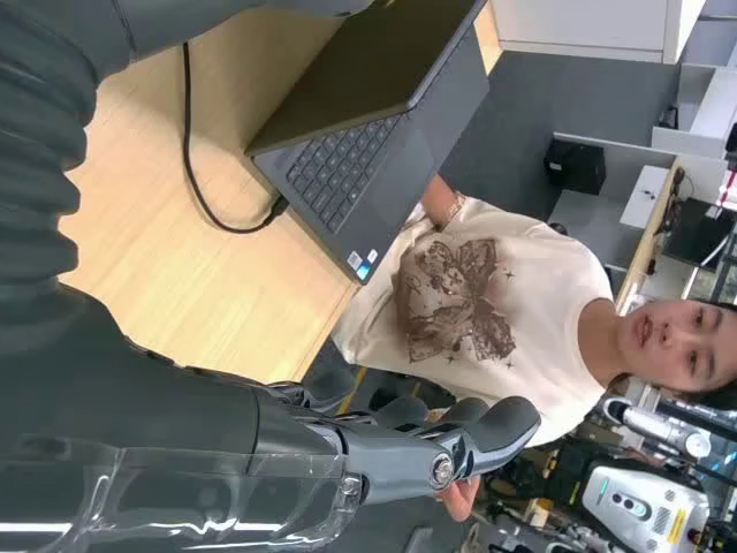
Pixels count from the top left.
**Question:** What's the distance to the point at 281,23 from the camera position? Give it in centimetres.
**Answer:** Looks like 46 cm.

**Question:** What depth would a depth sensor at the camera report for the point at 227,194? Give it in centimetres.
**Answer:** Estimated at 48 cm.

**Question:** How much distance lies between the point at 731,355 and the point at 182,259, point to point? Give it in centimetres.
**Answer:** Somewhere around 74 cm.

